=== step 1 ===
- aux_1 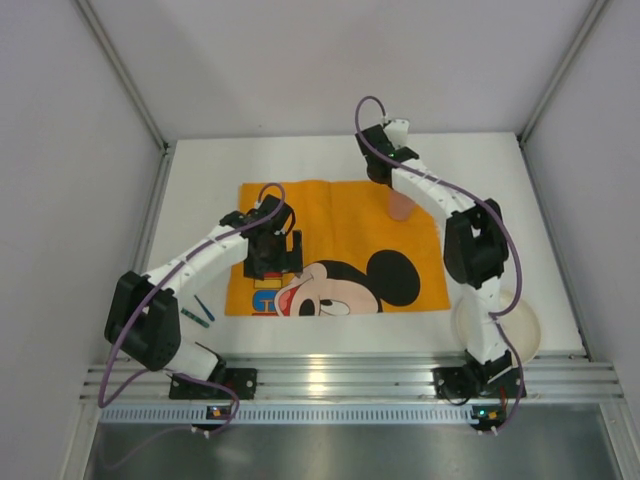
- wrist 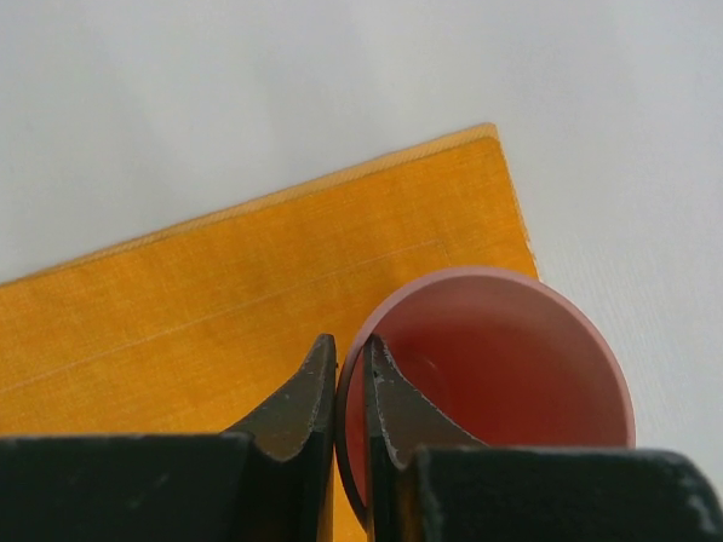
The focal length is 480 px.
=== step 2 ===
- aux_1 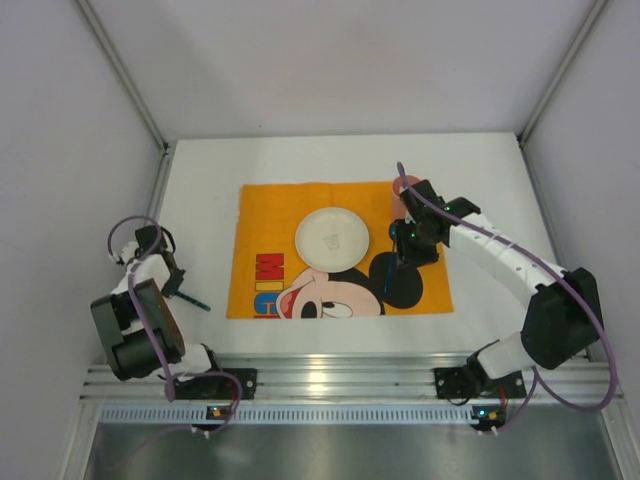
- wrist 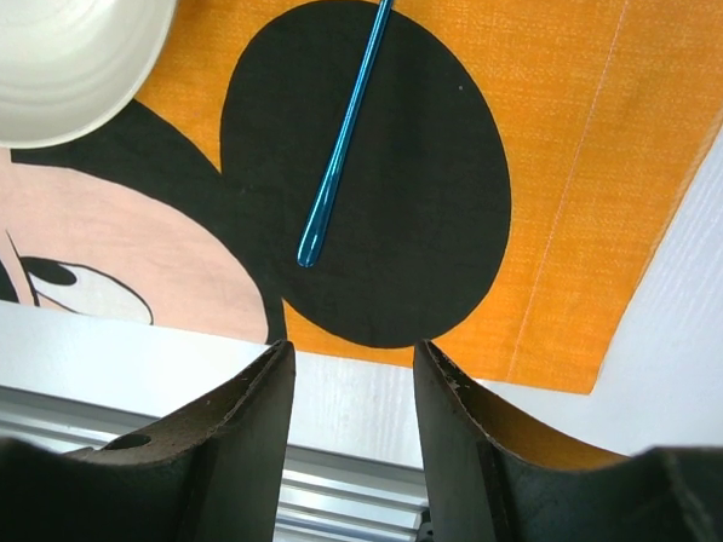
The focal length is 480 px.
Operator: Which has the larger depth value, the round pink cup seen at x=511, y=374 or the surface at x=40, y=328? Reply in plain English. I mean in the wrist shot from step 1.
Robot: Between the round pink cup seen at x=511, y=374 and the surface at x=40, y=328, the object deeper in the scene is the surface at x=40, y=328.
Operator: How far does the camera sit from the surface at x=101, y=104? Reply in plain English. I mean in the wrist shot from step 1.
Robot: Looking through the camera, the surface at x=101, y=104 is about 9.5 in away.
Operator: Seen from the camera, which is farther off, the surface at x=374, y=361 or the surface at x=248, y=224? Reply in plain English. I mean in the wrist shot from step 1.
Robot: From the camera's viewpoint, the farther of the surface at x=374, y=361 and the surface at x=248, y=224 is the surface at x=248, y=224.
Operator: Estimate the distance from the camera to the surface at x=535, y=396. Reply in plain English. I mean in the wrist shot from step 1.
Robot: Looking through the camera, the surface at x=535, y=396 is about 6.8 in away.
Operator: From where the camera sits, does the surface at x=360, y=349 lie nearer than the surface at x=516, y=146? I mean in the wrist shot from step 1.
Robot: Yes.
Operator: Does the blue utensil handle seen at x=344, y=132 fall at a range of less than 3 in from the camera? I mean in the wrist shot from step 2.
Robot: No.
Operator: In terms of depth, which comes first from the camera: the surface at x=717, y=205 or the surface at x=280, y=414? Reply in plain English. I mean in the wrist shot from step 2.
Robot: For the surface at x=717, y=205 versus the surface at x=280, y=414, closer to the camera is the surface at x=280, y=414.
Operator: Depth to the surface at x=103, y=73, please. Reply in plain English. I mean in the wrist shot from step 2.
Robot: In camera coordinates, the surface at x=103, y=73 has a depth of 7.8 in.
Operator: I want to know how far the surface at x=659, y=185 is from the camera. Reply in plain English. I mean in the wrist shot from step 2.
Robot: The surface at x=659, y=185 is at a depth of 7.8 in.
